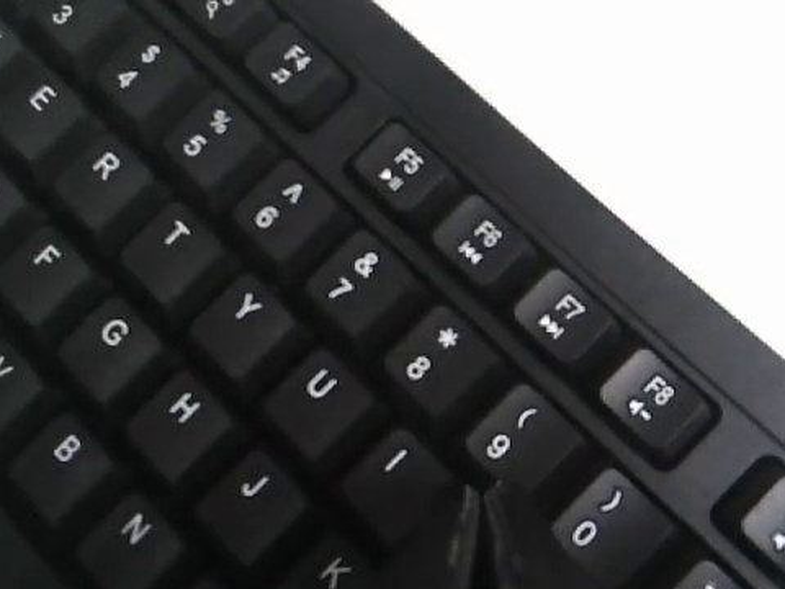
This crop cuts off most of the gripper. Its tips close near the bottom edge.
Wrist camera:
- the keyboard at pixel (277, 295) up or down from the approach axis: up
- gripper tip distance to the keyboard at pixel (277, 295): 60 millimeters
